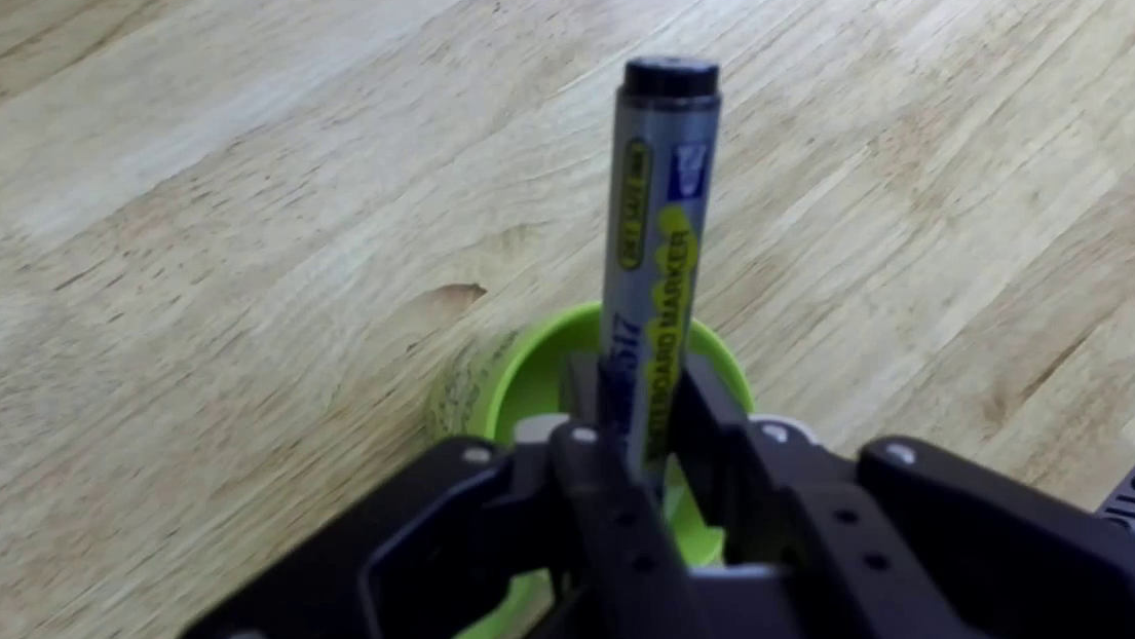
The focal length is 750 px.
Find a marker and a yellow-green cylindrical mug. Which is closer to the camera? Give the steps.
Marker: pixel (667, 106), depth ≈ 12.9 cm
Yellow-green cylindrical mug: pixel (497, 383), depth ≈ 20.3 cm
Compare the depths: 12.9 < 20.3
Answer: marker
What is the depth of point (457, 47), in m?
0.307
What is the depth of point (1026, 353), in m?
0.378
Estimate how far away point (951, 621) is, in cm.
7.7
